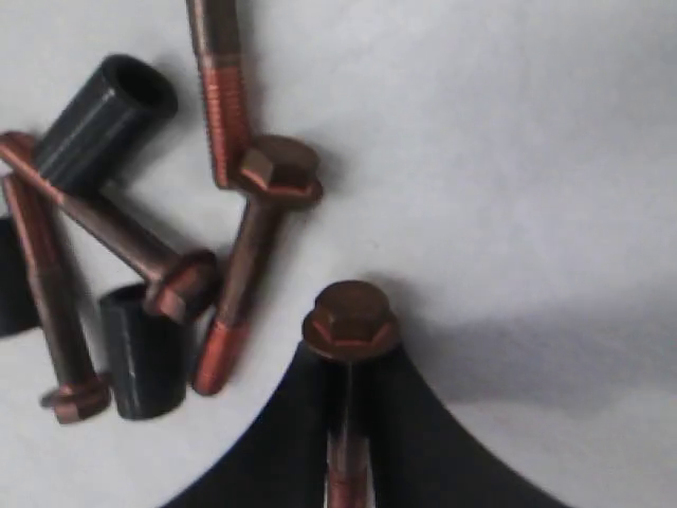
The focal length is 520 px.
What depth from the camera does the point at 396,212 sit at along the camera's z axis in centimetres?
10.5

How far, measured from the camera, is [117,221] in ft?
0.396

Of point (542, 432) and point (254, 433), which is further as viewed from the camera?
point (542, 432)

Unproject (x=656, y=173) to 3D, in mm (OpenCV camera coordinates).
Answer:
(52, -10, 88)

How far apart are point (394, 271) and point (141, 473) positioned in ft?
0.343

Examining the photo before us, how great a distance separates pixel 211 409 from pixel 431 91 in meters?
0.099

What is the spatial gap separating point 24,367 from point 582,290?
0.156 m

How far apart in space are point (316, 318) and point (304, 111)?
42 millimetres

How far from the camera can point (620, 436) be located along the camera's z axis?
0.104m

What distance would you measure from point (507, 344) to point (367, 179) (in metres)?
0.044

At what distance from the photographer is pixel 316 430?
0.095m

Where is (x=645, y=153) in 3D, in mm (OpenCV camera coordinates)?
(50, -13, 87)

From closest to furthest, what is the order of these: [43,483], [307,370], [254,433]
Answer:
1. [254,433]
2. [307,370]
3. [43,483]

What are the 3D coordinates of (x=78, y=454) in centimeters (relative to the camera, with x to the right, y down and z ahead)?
(-8.2, 6.9, 16.1)

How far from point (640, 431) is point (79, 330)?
0.434 feet

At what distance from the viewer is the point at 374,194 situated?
10.6cm

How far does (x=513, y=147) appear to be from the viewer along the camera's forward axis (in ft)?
0.309

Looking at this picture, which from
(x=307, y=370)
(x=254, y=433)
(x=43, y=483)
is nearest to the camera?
(x=254, y=433)

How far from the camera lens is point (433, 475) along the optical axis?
0.071m

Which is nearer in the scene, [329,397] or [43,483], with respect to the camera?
[329,397]

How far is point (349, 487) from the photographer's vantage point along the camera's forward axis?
0.387 feet

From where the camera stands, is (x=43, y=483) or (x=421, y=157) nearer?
(x=421, y=157)

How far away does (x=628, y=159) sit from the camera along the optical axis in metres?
0.089
